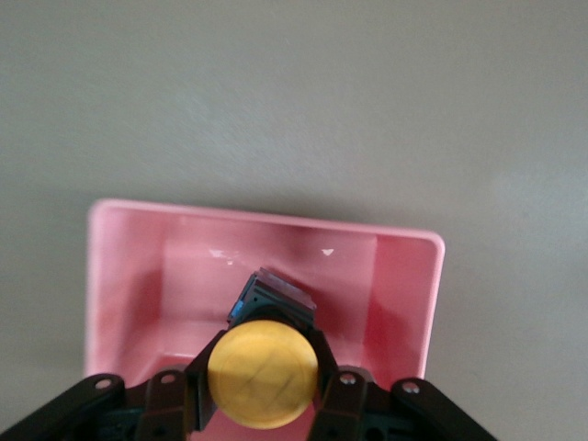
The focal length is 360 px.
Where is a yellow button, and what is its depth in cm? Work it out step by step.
Position in the image: (262, 363)
Endpoints: (208, 374), (316, 374)
Size in pixels = 316 - 208 = 108 px
Real size ≈ 3.8 cm
Distance = focal length * real size / size in pixels = 360 * 3.8 / 108 = 12.7 cm
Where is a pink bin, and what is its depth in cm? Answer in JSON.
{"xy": [170, 266], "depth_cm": 21.6}
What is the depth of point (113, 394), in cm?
10.4
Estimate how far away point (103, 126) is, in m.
0.206
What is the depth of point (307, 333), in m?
0.150
